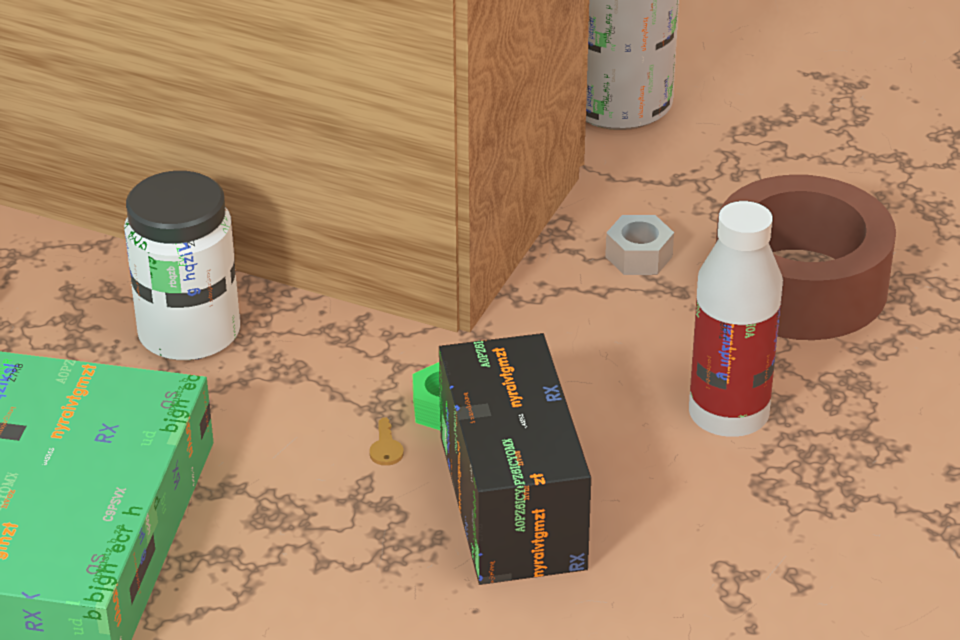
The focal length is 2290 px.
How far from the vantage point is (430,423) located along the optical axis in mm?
1382

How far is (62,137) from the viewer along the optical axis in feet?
4.92

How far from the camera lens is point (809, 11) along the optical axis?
1.75 metres

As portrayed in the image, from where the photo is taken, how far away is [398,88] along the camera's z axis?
1.36 m

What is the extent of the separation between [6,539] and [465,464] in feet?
0.83

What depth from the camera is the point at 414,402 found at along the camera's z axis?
1.38 metres

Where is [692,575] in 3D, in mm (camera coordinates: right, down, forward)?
(119, 144, 1286)

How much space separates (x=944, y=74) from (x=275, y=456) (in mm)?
622

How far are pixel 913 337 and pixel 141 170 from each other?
0.51m

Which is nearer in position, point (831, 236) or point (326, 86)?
point (326, 86)

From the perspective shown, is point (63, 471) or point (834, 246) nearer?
point (63, 471)

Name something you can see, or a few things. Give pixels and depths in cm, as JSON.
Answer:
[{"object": "bottle", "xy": [736, 325], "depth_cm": 132.3}, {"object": "key", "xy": [386, 446], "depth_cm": 136.6}]

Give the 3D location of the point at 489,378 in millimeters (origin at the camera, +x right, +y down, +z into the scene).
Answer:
(5, 33, 1307)

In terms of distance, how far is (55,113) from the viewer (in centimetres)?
148.9

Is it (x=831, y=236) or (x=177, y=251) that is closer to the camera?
(x=177, y=251)

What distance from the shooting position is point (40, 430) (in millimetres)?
1303

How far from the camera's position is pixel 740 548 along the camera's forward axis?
1.30 meters

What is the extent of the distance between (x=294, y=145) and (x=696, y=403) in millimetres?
295
